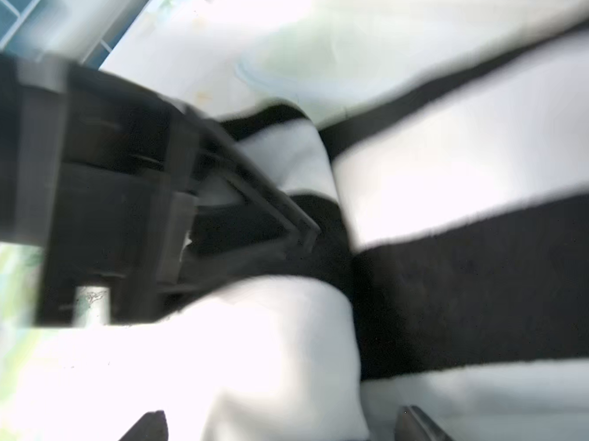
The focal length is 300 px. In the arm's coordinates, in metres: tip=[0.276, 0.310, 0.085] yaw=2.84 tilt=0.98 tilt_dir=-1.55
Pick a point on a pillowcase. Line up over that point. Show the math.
Pillowcase: pixel (486, 161)
Going straight down, the gripper lands at: (282, 417)
Offset right in the picture ≈ 0.091 m
Offset up in the picture ≈ 0.104 m
Picture right, in the arm's axes = (cos(yaw), sin(yaw)) = (cos(2.84), sin(2.84)) = (-0.955, 0.297)
Picture up, in the arm's axes = (-sin(yaw), cos(yaw)) = (-0.297, -0.955)
Move = offset right × picture right + offset up × picture up = 0.091 × (-0.955, 0.297) + 0.104 × (-0.297, -0.955) = (-0.118, -0.072) m
New position = tip + move = (0.276, 0.310) + (-0.118, -0.072) = (0.158, 0.238) m
Length of the move = √((-0.118)² + (-0.072)²) = 0.138 m
Lined up before the move (within 0.02 m)? 0.138 ≥ 0.02, so no
